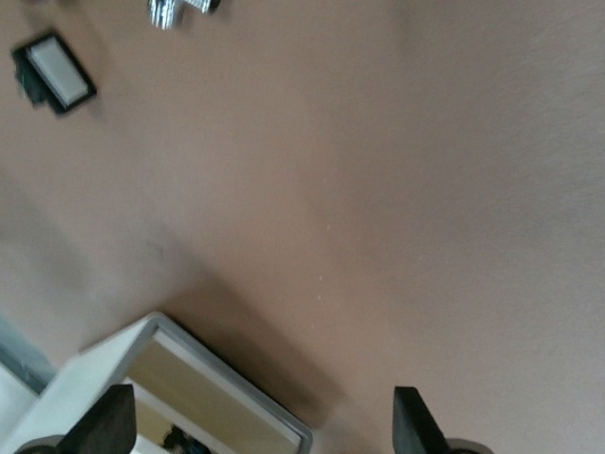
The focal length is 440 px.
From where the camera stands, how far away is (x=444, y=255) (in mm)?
307

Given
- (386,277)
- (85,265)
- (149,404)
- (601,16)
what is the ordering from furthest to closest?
1. (85,265)
2. (149,404)
3. (386,277)
4. (601,16)

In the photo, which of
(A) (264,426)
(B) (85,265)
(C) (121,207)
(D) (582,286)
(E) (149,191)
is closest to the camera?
(D) (582,286)

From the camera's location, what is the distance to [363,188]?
296 mm

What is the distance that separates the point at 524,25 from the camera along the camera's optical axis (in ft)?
0.670

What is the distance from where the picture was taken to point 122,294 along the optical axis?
532mm

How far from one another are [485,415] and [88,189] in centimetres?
43.5

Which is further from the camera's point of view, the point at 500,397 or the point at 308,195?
the point at 500,397

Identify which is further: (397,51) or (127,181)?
(127,181)

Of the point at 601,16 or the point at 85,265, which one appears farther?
the point at 85,265

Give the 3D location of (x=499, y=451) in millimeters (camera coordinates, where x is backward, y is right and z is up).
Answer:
(-445, 202, -230)

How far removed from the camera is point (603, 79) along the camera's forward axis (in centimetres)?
20.7

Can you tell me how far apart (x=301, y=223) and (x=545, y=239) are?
0.536ft

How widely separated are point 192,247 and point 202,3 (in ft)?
0.753

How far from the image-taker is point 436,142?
0.256 m

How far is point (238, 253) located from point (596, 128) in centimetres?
27.5

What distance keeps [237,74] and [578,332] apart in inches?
11.38

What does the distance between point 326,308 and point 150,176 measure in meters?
0.192

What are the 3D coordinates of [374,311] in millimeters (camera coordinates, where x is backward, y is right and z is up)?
(-374, 61, -72)

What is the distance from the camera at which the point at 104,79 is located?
0.317 metres

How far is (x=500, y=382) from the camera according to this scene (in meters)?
0.373

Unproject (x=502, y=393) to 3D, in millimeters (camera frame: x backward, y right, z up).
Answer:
(-382, 174, -145)

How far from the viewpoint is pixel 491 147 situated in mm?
246
